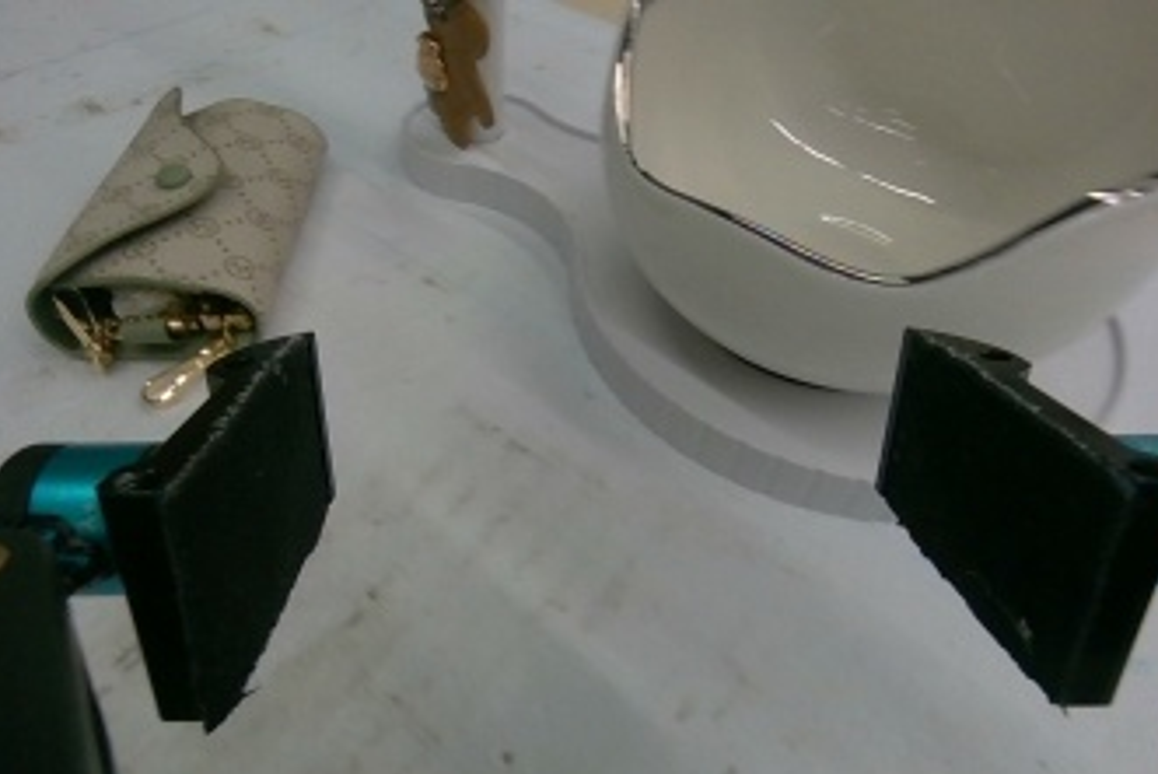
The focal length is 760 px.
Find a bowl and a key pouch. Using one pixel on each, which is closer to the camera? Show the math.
Bowl: at (904, 166), depth ≈ 22.9 cm
Key pouch: at (155, 285), depth ≈ 20.5 cm
Depths: 20.5 < 22.9
Closer to the camera: key pouch
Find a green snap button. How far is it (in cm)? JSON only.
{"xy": [173, 176], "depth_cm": 22.1}
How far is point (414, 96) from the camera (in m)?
0.330
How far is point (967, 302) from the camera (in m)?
0.147
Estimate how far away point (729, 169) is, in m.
0.227
